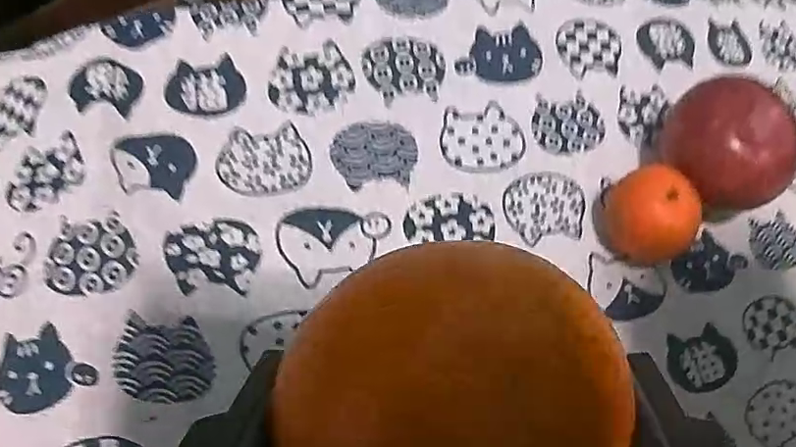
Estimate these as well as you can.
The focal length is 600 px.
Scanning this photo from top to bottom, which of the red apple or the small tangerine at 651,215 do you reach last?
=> the small tangerine
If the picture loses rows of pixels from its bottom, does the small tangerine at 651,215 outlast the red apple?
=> no
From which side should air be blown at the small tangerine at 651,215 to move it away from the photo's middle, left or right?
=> left
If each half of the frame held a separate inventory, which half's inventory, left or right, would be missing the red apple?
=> left
